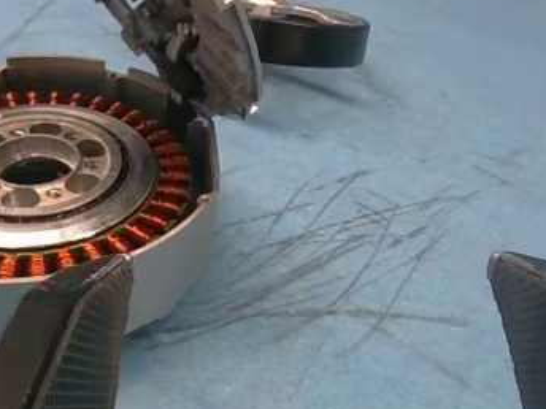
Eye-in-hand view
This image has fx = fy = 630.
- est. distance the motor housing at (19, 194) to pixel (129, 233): 0.029 m
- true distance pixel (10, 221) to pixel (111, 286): 0.058 m
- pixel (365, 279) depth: 0.181 m
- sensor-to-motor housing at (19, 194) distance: 0.146 m
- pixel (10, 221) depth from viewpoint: 0.139 m
